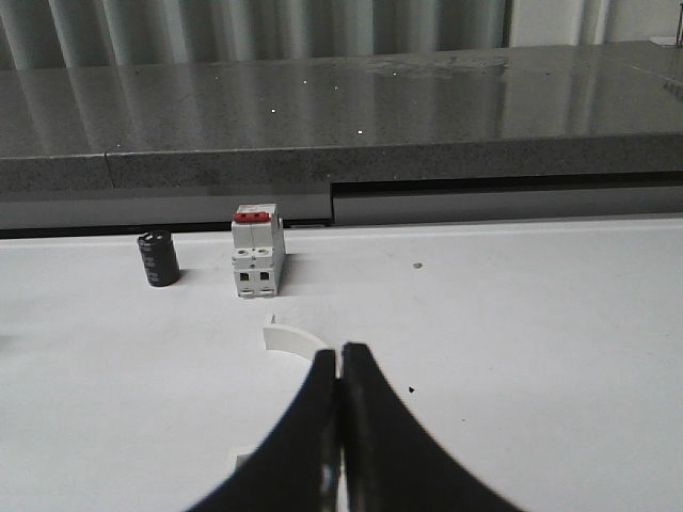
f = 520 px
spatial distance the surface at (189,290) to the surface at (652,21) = 1019 mm
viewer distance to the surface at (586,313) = 429 mm
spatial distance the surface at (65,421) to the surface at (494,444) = 278 mm
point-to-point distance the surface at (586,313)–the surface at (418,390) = 167 mm
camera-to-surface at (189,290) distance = 491 mm
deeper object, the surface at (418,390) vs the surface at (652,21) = The surface at (652,21)
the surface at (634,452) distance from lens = 308 mm
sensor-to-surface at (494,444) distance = 318 mm
